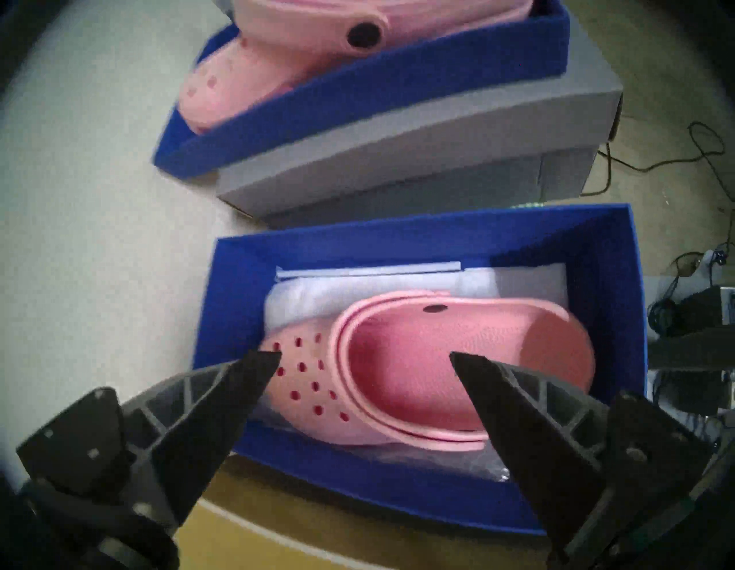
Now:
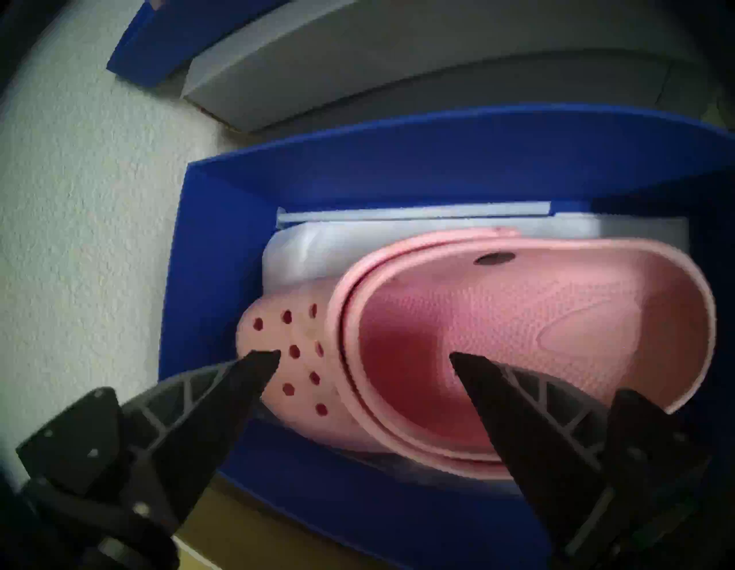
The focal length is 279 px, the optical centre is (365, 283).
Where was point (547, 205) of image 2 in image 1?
[459, 263]
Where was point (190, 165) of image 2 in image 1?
[218, 239]
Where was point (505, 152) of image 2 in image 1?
[415, 238]
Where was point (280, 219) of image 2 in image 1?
[278, 275]
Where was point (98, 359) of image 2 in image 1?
[136, 378]
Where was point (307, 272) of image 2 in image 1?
[300, 312]
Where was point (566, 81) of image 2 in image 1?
[460, 185]
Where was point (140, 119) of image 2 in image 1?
[176, 201]
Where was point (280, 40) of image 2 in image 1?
[283, 172]
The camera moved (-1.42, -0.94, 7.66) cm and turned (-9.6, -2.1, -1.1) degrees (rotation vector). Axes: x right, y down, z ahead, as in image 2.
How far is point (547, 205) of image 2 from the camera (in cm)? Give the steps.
Match in image 1: (459, 263)
Lens distortion: too large to triangulate
Depth ≈ 14.4 cm
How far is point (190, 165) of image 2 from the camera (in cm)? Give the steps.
Match in image 1: (218, 239)
Lens distortion: too large to triangulate
Depth ≈ 15.3 cm
